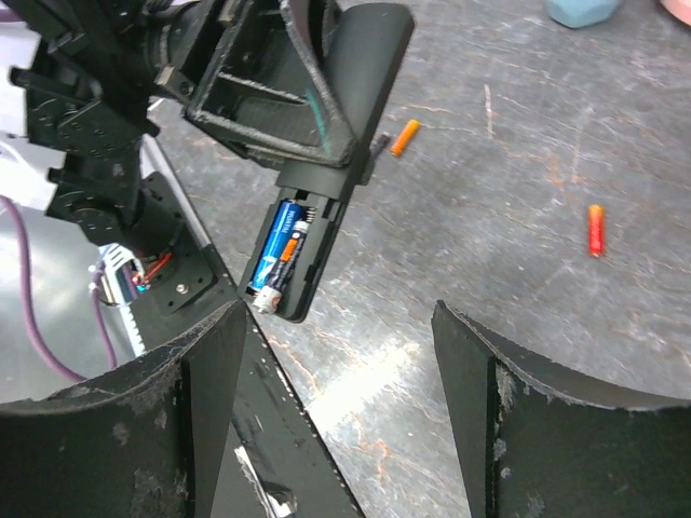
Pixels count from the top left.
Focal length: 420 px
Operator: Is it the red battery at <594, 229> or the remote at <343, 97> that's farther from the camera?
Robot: The red battery
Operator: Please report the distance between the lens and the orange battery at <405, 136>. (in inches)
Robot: 17.1 inches
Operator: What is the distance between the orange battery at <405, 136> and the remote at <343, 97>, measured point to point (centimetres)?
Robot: 26.2 centimetres
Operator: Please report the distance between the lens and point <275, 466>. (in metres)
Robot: 0.351 metres
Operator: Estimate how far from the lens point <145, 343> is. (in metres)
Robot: 0.442 metres
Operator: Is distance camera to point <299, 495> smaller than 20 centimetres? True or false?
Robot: False
